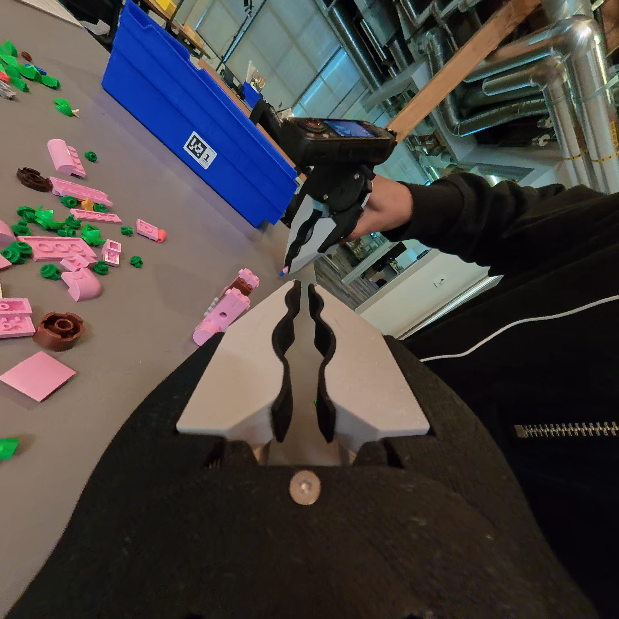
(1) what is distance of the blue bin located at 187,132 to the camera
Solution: 0.373m
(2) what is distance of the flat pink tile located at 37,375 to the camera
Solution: 0.108m
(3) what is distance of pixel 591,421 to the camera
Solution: 0.172m
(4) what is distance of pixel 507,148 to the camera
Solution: 3.144m
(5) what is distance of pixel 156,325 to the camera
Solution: 0.174m
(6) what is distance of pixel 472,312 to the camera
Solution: 0.298m
